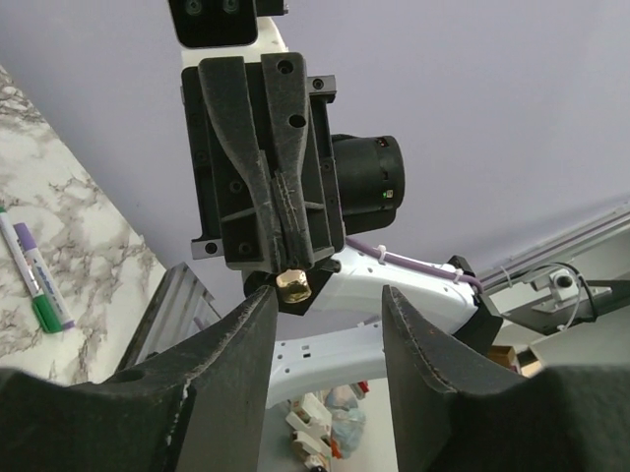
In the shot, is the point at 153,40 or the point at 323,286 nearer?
the point at 323,286

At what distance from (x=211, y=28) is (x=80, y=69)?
1.584 feet

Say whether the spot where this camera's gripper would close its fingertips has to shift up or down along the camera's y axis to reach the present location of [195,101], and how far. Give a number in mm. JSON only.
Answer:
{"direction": "up", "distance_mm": 86}

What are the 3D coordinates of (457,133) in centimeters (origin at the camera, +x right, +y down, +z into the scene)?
(22.9, -16.5, 66.9)

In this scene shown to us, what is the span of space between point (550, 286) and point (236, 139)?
2.501 ft

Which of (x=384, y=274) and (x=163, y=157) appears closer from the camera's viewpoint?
(x=384, y=274)

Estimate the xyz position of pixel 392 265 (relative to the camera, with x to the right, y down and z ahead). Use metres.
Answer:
(0.074, 0.028, 0.400)

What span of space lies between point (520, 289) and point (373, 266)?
563mm

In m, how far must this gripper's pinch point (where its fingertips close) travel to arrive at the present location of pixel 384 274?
0.240

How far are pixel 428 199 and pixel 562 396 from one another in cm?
71.8

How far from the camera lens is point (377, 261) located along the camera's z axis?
0.389m

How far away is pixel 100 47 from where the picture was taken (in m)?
0.597

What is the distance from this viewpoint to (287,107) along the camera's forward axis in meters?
0.197

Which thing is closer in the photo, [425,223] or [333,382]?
[333,382]

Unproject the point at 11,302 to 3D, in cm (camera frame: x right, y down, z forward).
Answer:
(-28.9, 6.4, 42.7)

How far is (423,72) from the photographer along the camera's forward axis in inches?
24.47

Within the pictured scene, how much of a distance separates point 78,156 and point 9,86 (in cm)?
12.0

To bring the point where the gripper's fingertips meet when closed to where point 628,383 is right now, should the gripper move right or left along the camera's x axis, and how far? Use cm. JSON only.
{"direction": "right", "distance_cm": 2.0}

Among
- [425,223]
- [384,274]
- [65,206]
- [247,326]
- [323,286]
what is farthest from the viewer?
[425,223]

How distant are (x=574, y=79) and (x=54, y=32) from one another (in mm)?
747

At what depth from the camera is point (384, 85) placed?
630 mm

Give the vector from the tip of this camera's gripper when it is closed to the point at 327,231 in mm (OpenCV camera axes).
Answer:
(2, -23, 68)

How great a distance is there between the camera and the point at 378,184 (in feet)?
0.984

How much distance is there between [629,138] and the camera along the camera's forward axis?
0.681 meters

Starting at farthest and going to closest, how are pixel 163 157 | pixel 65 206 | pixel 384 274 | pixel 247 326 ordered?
1. pixel 163 157
2. pixel 65 206
3. pixel 384 274
4. pixel 247 326

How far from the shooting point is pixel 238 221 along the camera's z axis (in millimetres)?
207

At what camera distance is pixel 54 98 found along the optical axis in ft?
2.040
